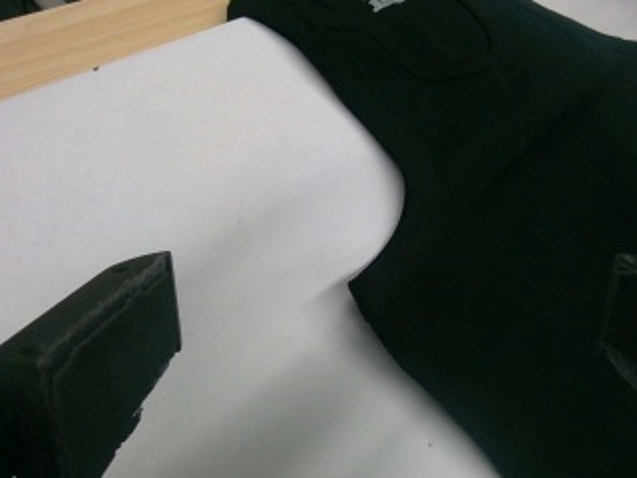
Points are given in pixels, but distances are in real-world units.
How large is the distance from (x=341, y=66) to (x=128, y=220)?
0.481 ft

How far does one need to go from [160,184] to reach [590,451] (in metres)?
0.22

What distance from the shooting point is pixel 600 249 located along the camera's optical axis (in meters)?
0.21

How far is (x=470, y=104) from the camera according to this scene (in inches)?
10.03

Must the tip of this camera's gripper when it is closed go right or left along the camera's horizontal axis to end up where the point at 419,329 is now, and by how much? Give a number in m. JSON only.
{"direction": "right", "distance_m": 0.023}

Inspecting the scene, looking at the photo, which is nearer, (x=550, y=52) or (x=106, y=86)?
(x=106, y=86)

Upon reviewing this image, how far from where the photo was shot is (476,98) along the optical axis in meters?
0.26

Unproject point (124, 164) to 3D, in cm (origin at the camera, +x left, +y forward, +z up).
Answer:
(9.3, 21.4, 3.6)

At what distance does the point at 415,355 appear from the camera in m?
0.17

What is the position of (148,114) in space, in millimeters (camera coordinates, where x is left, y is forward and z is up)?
(88, 231, 65)

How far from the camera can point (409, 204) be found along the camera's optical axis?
21.0 centimetres

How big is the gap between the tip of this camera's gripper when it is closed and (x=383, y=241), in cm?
9.2

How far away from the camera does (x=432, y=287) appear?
7.33 inches

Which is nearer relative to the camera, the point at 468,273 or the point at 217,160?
the point at 468,273

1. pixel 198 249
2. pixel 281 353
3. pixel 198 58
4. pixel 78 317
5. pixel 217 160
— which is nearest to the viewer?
pixel 78 317

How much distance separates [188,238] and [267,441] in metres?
0.09

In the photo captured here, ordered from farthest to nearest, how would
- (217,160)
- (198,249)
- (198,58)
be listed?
(198,58), (217,160), (198,249)

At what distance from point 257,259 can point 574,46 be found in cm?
27.6

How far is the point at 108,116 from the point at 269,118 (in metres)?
0.08

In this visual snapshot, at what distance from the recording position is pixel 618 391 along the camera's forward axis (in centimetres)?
17.1

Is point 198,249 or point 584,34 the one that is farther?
point 584,34

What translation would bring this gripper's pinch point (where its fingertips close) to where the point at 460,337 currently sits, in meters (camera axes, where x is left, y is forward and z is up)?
(-0.041, 0.063, -0.033)

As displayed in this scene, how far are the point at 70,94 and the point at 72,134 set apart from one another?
0.094 feet

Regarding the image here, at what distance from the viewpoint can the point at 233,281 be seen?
7.37 inches

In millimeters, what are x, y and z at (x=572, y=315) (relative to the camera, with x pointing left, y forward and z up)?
(-115, 187, -35)

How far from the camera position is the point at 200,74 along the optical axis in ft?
0.82

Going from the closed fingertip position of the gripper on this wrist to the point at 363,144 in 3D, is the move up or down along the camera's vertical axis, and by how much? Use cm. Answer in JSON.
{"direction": "up", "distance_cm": 5.9}
